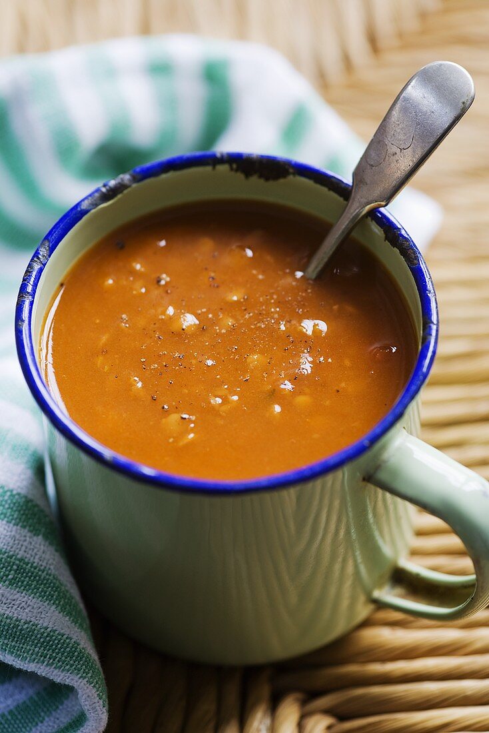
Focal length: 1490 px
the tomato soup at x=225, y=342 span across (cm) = 7.6
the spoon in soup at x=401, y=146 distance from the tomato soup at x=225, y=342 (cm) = 5.4
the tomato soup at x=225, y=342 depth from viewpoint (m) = 0.305
